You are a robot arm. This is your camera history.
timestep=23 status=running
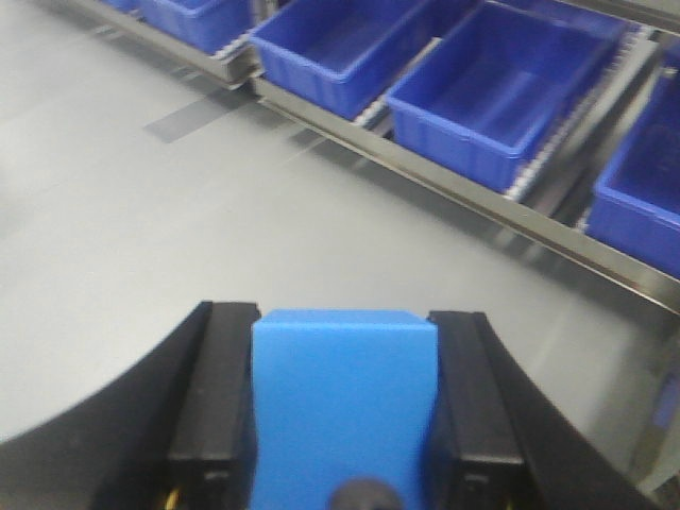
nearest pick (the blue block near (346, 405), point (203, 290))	the blue block near (346, 405)
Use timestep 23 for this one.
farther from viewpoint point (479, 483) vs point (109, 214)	point (109, 214)
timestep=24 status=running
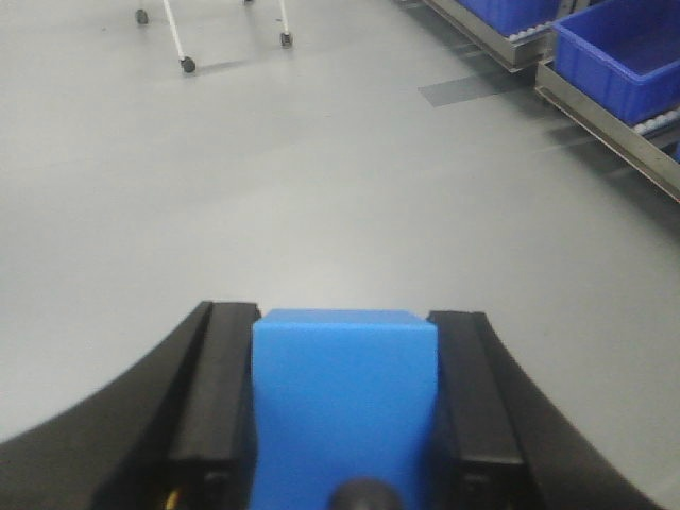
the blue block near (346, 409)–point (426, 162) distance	1.63m
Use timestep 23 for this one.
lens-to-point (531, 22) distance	1.40m
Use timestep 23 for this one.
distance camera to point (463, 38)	1.41m
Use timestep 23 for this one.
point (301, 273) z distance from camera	1.38m
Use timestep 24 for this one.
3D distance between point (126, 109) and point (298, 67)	0.66m
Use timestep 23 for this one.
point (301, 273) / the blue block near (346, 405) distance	1.27m
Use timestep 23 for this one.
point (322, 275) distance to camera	1.38m
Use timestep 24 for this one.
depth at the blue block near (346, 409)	0.11m
